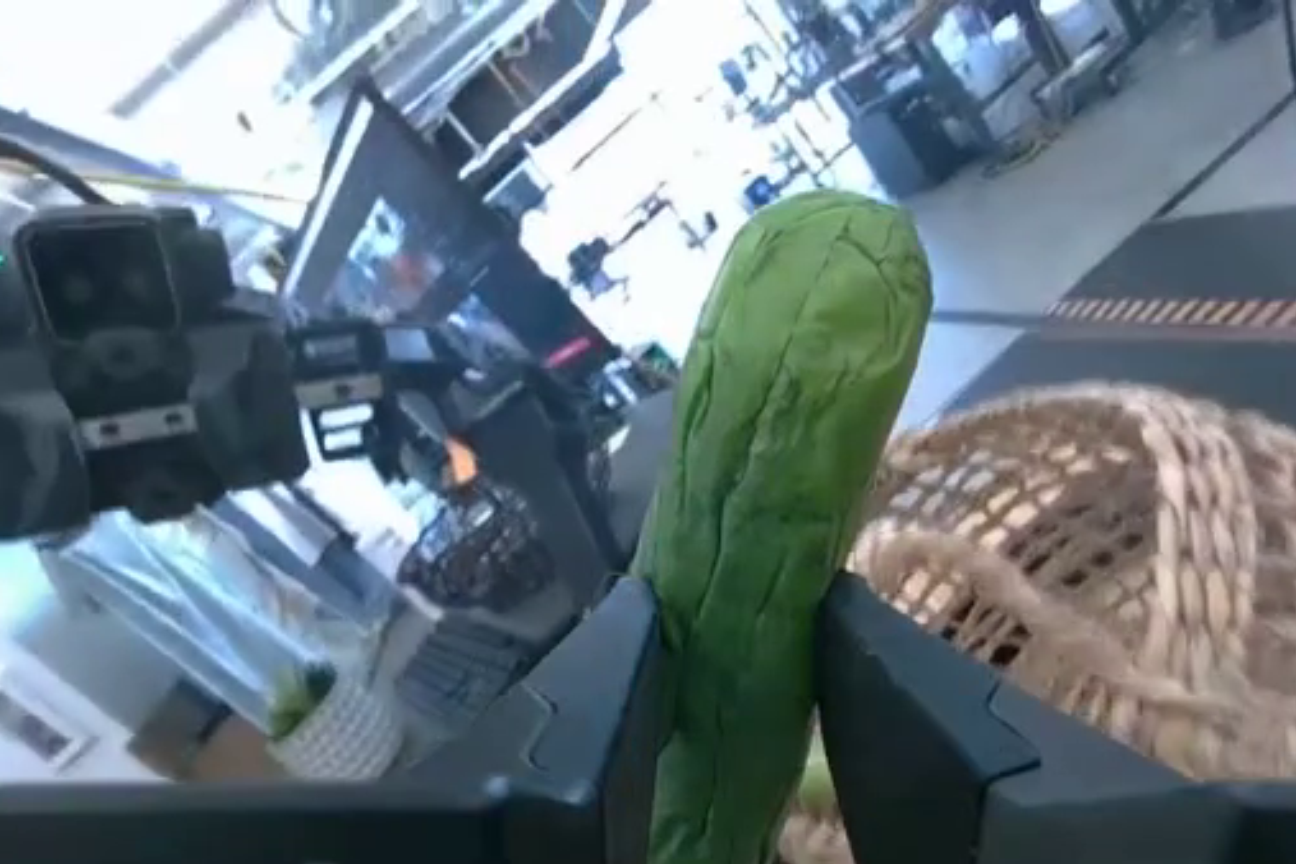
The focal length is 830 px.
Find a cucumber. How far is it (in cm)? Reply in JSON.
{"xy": [801, 361], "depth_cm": 9.6}
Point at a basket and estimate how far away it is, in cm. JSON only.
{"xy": [1248, 637], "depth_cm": 26.5}
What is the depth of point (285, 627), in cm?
464.5
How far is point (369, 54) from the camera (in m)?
4.18
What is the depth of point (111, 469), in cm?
29.2
